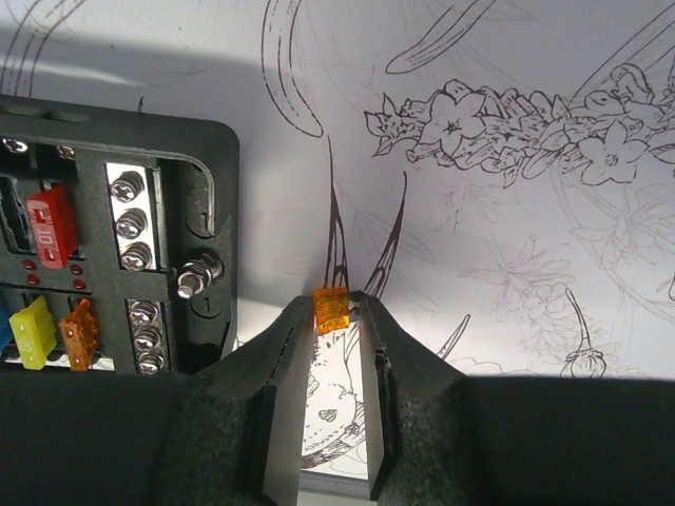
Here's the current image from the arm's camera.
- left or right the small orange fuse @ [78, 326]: Left
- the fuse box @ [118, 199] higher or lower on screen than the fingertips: Higher
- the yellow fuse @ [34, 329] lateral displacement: 0.080 m to the left
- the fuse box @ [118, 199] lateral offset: 0.049 m to the left
